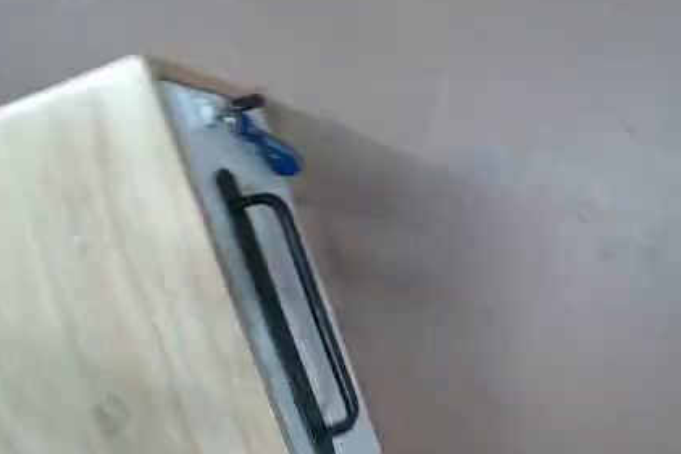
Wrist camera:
Operator: Let me know the depth of the black handle near [320, 433].
Robot: About 41.9 centimetres.
Operator: What is the longest measurement of the black handle near [320, 433]?
Robot: About 17.4 centimetres.
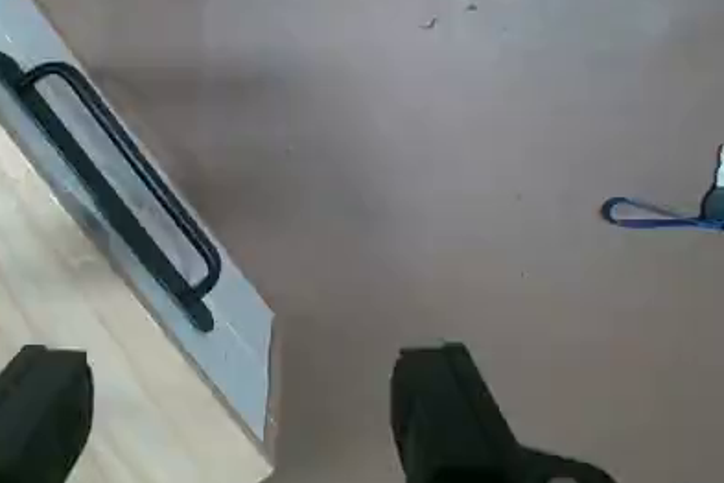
Operator: Let me know the depth of the black drawer handle near [188, 295].
Robot: About 43.5 centimetres.
Operator: What is the longest measurement of the black drawer handle near [188, 295]?
Robot: About 17.2 centimetres.
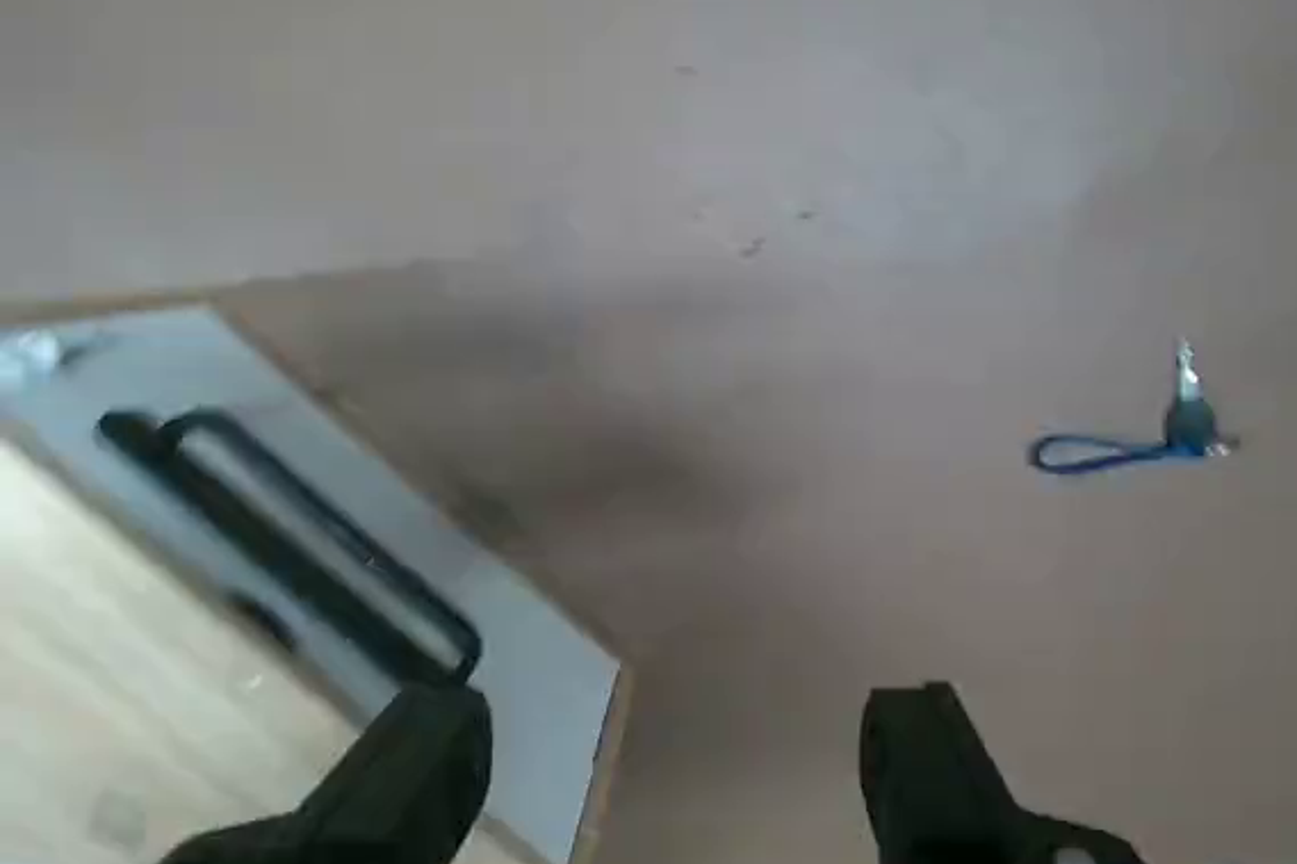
Operator: Let me know the depth of the black drawer handle near [153, 447].
Robot: About 36.6 centimetres.
